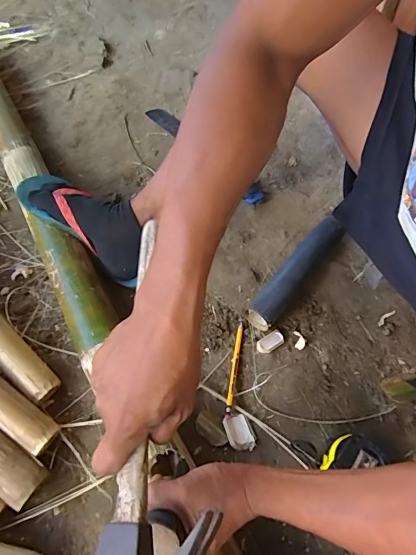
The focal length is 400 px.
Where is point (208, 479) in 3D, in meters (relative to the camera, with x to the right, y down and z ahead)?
(0.000, 0.186, 0.376)

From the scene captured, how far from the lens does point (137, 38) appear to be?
107.4 cm

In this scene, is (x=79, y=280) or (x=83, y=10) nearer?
(x=79, y=280)

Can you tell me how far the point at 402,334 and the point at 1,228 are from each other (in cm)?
73.1

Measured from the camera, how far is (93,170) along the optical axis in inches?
31.96

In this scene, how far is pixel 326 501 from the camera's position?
32.2cm

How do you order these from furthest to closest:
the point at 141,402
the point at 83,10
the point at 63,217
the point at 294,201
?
the point at 83,10, the point at 294,201, the point at 63,217, the point at 141,402

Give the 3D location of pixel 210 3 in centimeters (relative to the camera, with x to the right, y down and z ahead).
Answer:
(0.8, -79.2, 112.4)

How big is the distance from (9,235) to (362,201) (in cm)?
61.7

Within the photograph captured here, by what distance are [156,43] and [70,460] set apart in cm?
102.0

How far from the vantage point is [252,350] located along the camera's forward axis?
611 millimetres

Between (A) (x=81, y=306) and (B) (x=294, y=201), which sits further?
(B) (x=294, y=201)

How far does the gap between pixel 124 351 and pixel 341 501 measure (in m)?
0.201

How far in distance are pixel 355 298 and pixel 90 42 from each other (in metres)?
0.951

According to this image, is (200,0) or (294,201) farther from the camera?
(200,0)

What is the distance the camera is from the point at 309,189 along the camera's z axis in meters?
0.799

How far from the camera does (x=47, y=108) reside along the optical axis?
0.924 meters

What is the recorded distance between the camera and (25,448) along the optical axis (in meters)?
0.509

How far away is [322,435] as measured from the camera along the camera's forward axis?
1.804 feet

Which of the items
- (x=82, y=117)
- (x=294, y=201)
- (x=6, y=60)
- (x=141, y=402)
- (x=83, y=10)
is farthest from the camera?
(x=83, y=10)

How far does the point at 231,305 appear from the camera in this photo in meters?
0.645

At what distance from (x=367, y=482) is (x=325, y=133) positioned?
71.6cm

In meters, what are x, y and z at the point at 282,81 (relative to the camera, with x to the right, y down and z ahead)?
(0.060, -0.160, 0.321)
